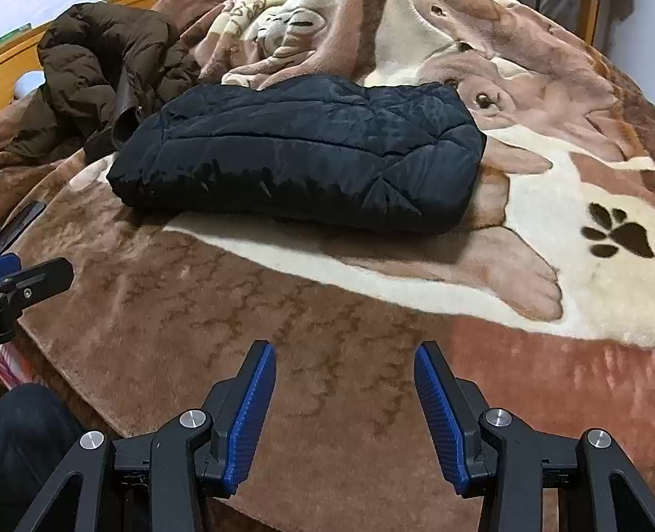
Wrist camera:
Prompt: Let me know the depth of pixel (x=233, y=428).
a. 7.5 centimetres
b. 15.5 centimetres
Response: a. 7.5 centimetres

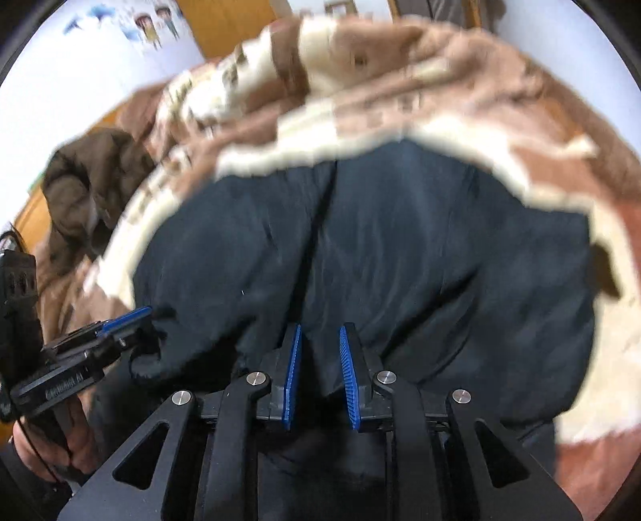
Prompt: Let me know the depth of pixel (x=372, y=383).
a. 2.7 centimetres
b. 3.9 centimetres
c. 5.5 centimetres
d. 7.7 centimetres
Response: d. 7.7 centimetres

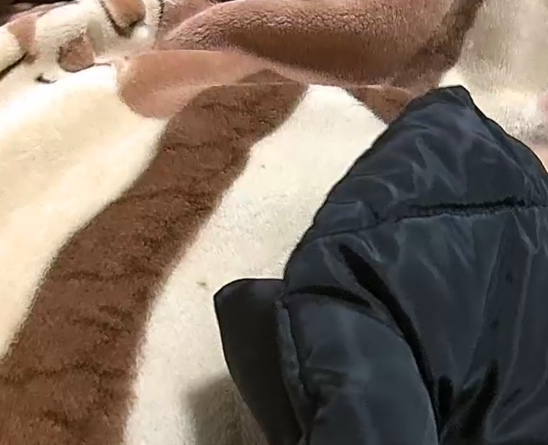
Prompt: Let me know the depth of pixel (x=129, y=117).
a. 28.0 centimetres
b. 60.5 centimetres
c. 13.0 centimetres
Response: a. 28.0 centimetres

